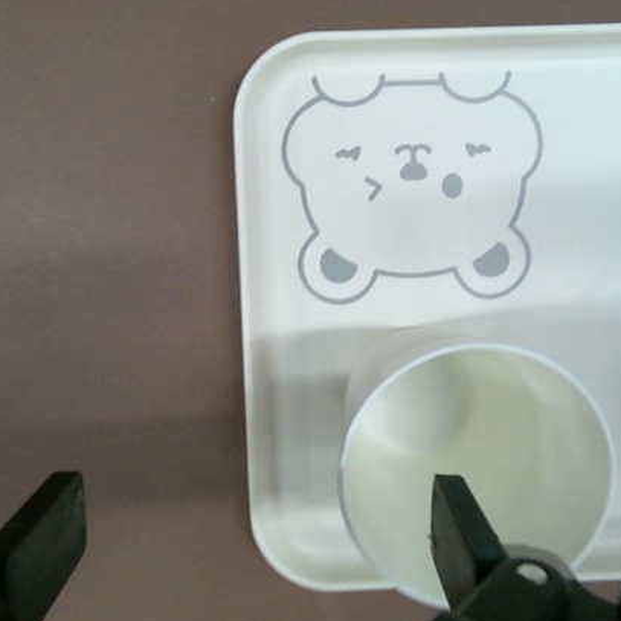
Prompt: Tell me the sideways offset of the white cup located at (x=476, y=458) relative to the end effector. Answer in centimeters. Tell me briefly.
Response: Something like 8.5 cm to the right.

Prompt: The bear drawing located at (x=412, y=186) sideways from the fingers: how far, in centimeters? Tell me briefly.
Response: 5.7 cm to the right, more or less.

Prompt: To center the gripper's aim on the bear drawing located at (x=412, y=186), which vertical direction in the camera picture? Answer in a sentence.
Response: The answer is up.

